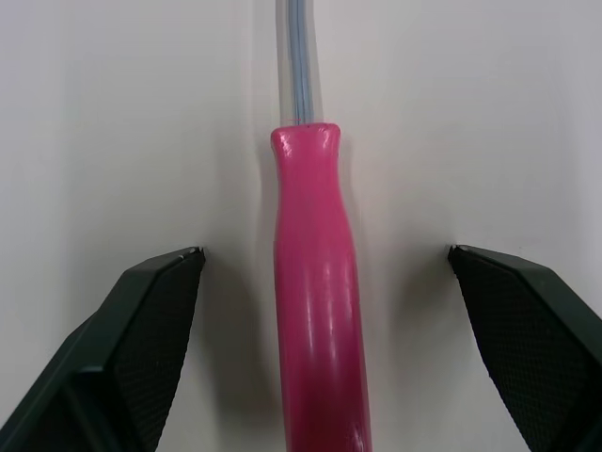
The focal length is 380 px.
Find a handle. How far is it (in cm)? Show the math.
Pixel: (314, 312)
Edge pixels: (276, 292), (357, 286)
Span in the image = √((357 − 276)² + (292 − 286)²) = 81 px
Actual span ≈ 1.8 cm
Depth = focal length × actual span ÷ span in the image = 380 × 1.8 ÷ 81 = 8.4 cm
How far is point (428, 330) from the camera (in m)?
0.10
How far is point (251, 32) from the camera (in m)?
0.10
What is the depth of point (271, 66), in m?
0.10
